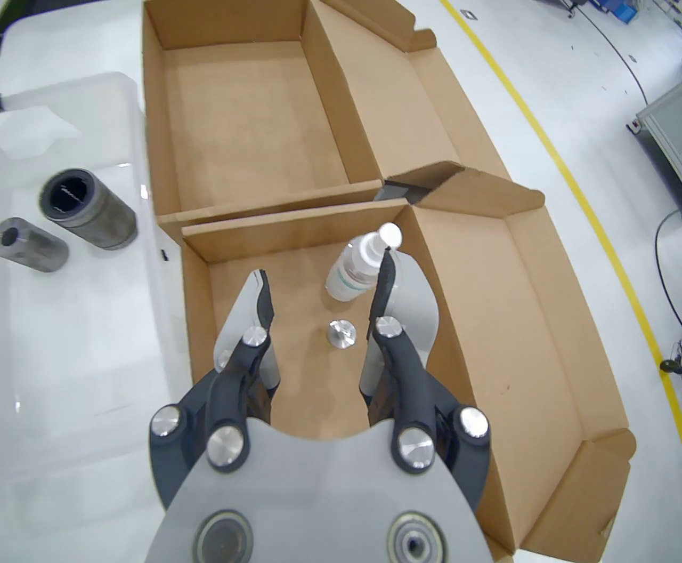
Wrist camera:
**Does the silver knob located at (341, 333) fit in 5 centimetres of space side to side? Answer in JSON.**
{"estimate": true}

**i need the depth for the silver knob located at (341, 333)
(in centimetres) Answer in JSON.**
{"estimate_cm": 22.4}

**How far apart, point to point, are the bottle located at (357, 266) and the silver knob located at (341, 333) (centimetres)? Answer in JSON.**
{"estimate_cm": 6.9}

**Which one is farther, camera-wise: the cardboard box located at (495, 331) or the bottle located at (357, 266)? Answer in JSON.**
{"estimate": "cardboard box"}

